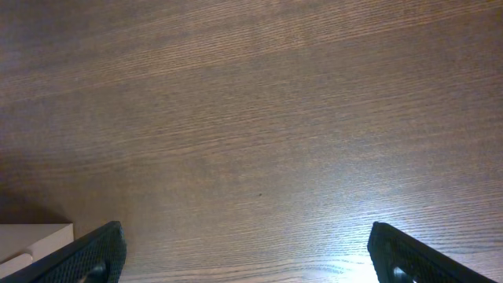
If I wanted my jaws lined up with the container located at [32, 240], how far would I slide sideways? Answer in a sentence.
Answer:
Relative to the jaws, the side-to-side position of the container located at [32, 240] is 8.9 in left.
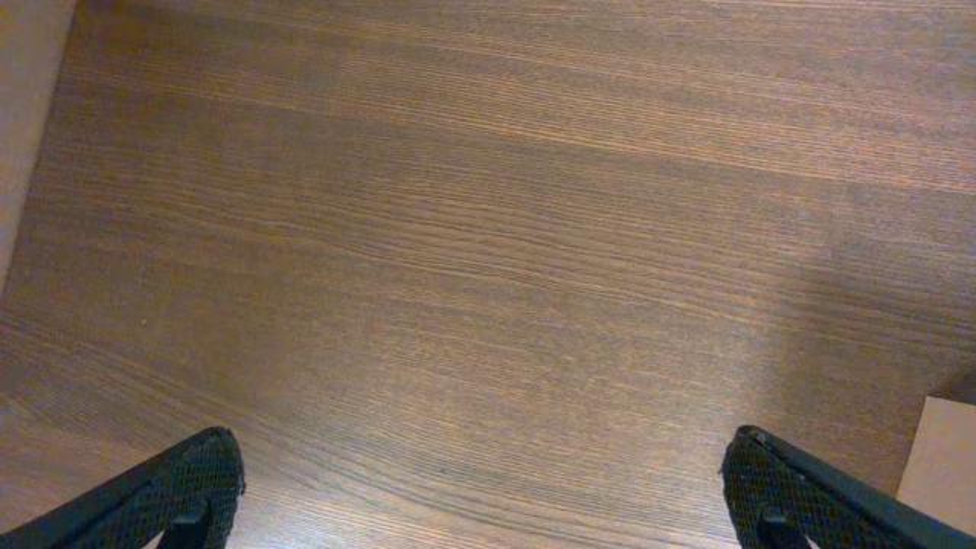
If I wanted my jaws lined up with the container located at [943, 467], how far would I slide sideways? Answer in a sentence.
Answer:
Relative to the jaws, the side-to-side position of the container located at [943, 467] is 10.5 in right.
